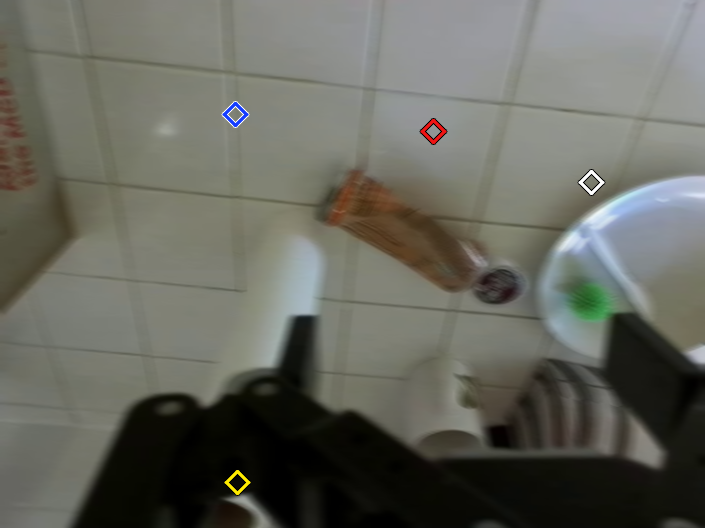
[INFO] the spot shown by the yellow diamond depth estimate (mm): 115
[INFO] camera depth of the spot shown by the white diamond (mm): 475
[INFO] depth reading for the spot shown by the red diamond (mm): 453
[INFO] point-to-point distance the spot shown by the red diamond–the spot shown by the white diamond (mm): 151
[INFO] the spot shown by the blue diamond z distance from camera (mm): 452
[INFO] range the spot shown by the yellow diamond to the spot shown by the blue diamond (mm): 385
